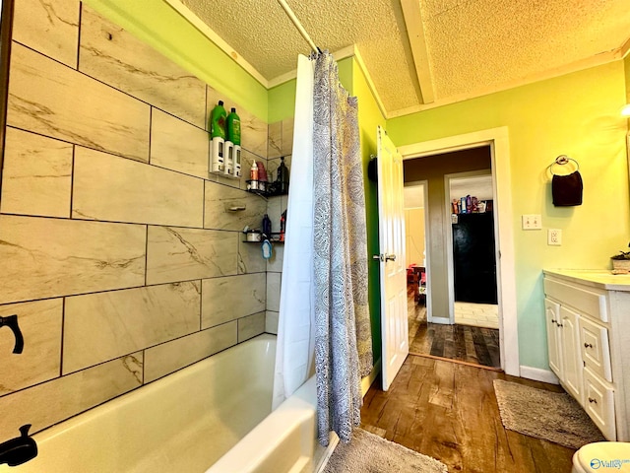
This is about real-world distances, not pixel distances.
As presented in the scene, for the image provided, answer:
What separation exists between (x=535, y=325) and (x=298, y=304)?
6.49ft

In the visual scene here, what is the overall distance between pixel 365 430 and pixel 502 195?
1986 mm

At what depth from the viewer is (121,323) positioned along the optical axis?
3.50ft

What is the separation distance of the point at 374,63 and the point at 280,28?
28.7 inches

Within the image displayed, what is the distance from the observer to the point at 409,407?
1582mm

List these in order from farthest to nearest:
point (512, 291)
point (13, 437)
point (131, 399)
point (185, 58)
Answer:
1. point (512, 291)
2. point (185, 58)
3. point (131, 399)
4. point (13, 437)

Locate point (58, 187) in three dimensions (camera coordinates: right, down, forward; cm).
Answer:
(-94, -18, 90)

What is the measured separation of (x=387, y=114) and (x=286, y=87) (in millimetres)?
1113

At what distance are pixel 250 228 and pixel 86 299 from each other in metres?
0.94

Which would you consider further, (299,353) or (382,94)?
(382,94)

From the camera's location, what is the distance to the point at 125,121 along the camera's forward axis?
1.09 meters

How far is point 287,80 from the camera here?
6.21 ft

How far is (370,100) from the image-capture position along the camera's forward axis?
6.76ft

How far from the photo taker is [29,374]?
0.83 m

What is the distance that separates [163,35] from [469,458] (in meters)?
2.61

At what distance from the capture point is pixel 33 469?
76 cm

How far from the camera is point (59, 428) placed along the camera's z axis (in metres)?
0.85

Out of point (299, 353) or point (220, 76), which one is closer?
point (299, 353)

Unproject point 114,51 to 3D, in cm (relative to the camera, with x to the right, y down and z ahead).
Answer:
(-86, -80, 106)

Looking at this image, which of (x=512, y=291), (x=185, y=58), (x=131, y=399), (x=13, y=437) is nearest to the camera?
(x=13, y=437)

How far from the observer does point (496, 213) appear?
80.5 inches

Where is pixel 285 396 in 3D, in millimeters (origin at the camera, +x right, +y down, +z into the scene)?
(-133, 735, 1131)

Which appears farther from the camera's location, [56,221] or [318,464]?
[318,464]
